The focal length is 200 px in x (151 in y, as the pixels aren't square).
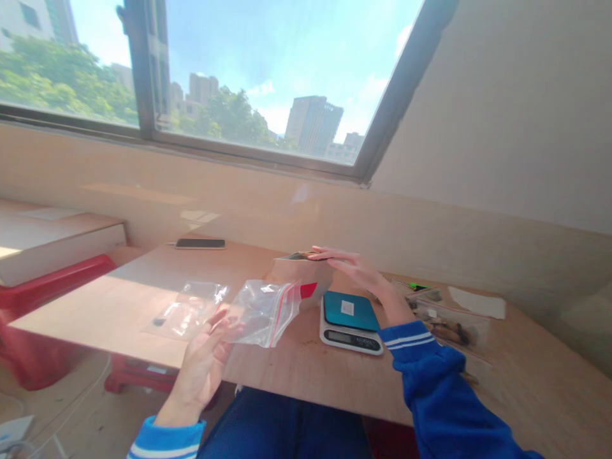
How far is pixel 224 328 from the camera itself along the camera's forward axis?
27.4cm

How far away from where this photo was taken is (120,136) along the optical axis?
62.5cm

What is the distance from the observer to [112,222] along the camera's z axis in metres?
0.743

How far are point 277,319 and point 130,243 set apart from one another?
94.1cm

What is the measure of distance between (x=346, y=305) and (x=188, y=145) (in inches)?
31.07

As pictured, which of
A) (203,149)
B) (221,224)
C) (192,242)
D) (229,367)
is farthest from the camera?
(221,224)

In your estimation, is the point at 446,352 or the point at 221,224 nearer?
the point at 446,352

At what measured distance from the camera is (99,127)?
24.68 inches

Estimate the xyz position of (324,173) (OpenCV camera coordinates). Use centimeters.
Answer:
(5.5, -23.2, 64.2)

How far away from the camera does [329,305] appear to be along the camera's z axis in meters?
0.512

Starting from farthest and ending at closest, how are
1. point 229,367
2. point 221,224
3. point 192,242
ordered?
point 221,224
point 192,242
point 229,367

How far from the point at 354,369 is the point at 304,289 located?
21.2 cm

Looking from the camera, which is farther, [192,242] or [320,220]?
[320,220]

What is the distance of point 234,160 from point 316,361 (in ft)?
2.361

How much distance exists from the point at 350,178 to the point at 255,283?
50.1 centimetres

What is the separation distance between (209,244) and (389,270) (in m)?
0.684

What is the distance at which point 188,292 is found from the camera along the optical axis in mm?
467

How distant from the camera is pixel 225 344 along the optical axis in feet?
0.937

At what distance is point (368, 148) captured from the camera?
615 mm

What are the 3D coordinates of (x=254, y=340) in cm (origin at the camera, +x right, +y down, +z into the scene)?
(-6.9, 19.6, 26.4)

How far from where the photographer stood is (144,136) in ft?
2.048

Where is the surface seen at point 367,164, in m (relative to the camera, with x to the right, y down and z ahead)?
(0.182, -0.262, 0.635)
